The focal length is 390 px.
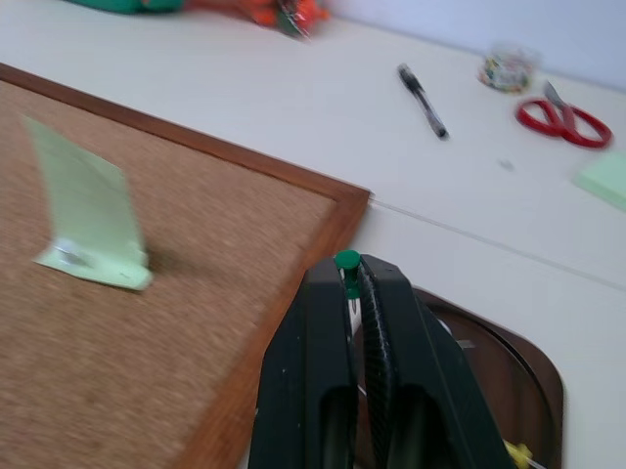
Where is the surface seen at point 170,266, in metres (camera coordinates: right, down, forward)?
(-0.063, 0.015, 0.177)

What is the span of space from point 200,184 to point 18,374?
124 millimetres

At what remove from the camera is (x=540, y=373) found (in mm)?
164

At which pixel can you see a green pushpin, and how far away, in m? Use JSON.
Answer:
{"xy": [346, 261], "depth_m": 0.097}

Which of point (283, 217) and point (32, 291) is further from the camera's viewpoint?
point (283, 217)

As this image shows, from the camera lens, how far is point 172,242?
0.186m

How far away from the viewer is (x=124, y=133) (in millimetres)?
247

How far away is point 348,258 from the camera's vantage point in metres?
0.099

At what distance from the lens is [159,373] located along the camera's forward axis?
0.463 feet

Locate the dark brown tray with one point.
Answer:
(494, 376)

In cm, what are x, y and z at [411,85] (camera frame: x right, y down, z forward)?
(10.6, -15.3, 39.0)

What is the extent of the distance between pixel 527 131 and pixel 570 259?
0.176m

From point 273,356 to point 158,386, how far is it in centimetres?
9.2

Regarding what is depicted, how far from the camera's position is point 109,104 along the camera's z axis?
0.270 m

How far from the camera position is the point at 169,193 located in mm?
211

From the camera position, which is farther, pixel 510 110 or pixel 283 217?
pixel 510 110

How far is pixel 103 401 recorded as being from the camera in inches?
5.18

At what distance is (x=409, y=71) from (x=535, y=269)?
0.265 meters

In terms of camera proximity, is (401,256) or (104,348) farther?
(401,256)
